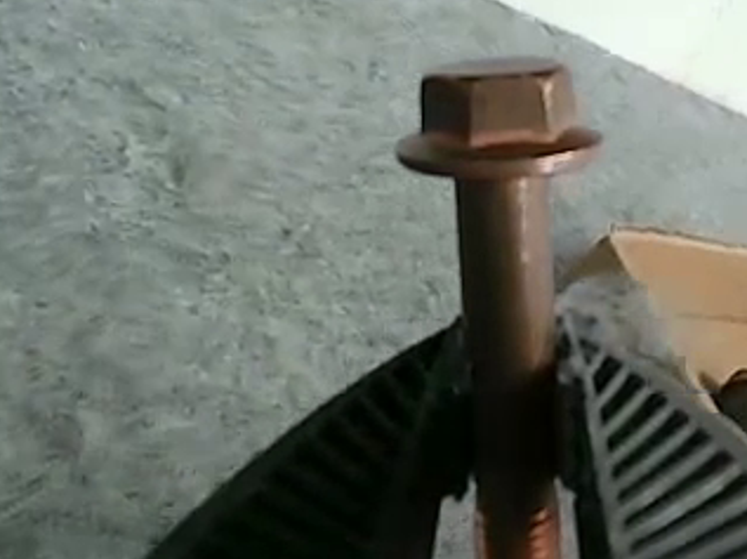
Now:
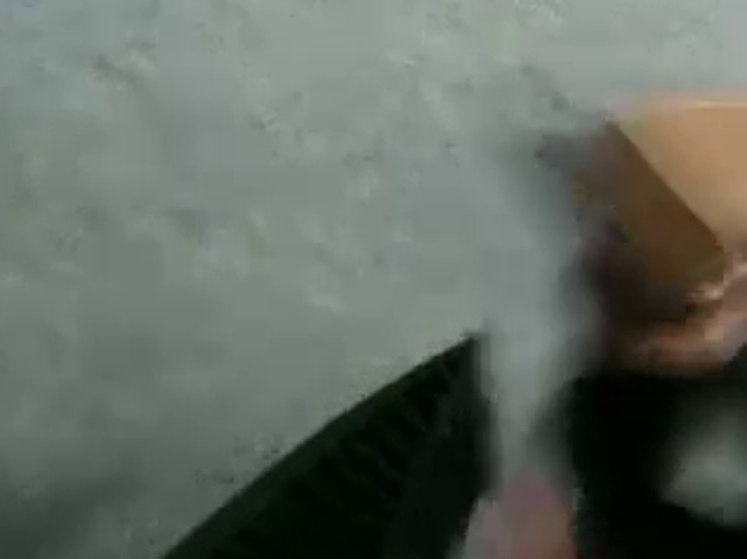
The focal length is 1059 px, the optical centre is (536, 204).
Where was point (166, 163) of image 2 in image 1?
[175, 201]
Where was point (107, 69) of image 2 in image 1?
[134, 95]
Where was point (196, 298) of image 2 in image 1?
[183, 343]
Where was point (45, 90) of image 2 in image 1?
[71, 104]
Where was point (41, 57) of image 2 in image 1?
[73, 70]
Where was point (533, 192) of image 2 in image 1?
hidden
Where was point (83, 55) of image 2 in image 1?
[114, 76]
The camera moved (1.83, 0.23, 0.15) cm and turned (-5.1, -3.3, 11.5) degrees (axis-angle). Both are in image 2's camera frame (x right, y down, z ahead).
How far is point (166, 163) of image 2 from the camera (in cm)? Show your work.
Match in image 1: (175, 201)
Lens distortion: small
Without the rotation = (175, 201) rotated by (5.1, 3.3, -11.5) degrees = (238, 173)
Disparity in x = 238 − 166 = 72 px
Pixels from centre = 238 − 536 = -298 px
Depth = (focal length × move right − pixels from centre × move ahead) / disparity = (1059 × 1.83 − (-298) × 0.15) / 72 = (1937.97 − (-44.7)) / 72 = 1982.67 / 72 = 27.5 cm
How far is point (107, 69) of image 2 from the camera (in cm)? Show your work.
Match in image 1: (134, 95)
Lens distortion: small
Without the rotation = (134, 95) rotated by (5.1, 3.3, -11.5) degrees = (176, 78)
Disparity in x = 176 − 107 = 69 px
Pixels from centre = 176 − 536 = -360 px
Depth = (focal length × move right − pixels from centre × move ahead) / disparity = (1059 × 1.83 − (-360) × 0.15) / 69 = (1937.97 − (-54)) / 69 = 1991.97 / 69 = 28.9 cm
